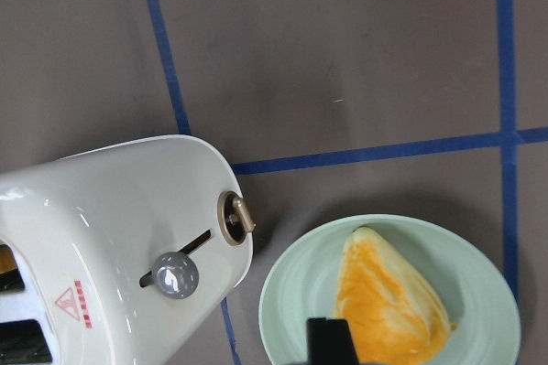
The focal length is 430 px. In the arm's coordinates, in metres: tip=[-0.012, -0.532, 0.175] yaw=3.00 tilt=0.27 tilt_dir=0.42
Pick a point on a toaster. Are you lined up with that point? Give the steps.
Toaster: at (126, 237)
Where the gripper would land: (360, 217)
Error right in the picture: about -0.103 m
Error up in the picture: about 0.025 m (measured in the arm's xy plane; from this camera angle, the point appears below the landing spot)
Picture right, in the arm's axes = (cos(yaw), sin(yaw)) = (cos(3.00), sin(3.00)) = (-0.990, 0.141)
Picture up, in the arm's axes = (-sin(yaw), cos(yaw)) = (-0.141, -0.990)
Move = error right * picture right + error up * picture up = -0.103 * (-0.990, 0.141) + 0.025 * (-0.141, -0.990) = (0.098, -0.039) m
Target = tip + move = (-0.012, -0.532) + (0.098, -0.039) = (0.086, -0.571) m
Distance to move = sqrt(0.098^2 + (-0.039)^2) = 0.105 m
Lined up (within 0.02 m)? 0.105 >= 0.02, so no
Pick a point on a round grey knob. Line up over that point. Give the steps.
Round grey knob: at (176, 277)
Where the gripper would land: (360, 217)
Error right in the picture: about -0.078 m
Error up in the picture: about 0.005 m (measured in the arm's xy plane; from this camera angle, the point appears below the landing spot)
Picture right, in the arm's axes = (cos(yaw), sin(yaw)) = (cos(3.00), sin(3.00)) = (-0.990, 0.141)
Picture up, in the arm's axes = (-sin(yaw), cos(yaw)) = (-0.141, -0.990)
Move = error right * picture right + error up * picture up = -0.078 * (-0.990, 0.141) + 0.005 * (-0.141, -0.990) = (0.077, -0.016) m
Target = tip + move = (-0.012, -0.532) + (0.077, -0.016) = (0.065, -0.548) m
Distance to move = sqrt(0.077^2 + (-0.016)^2) = 0.079 m
Lined up before moving (within 0.02 m)? 0.079 >= 0.02, so no
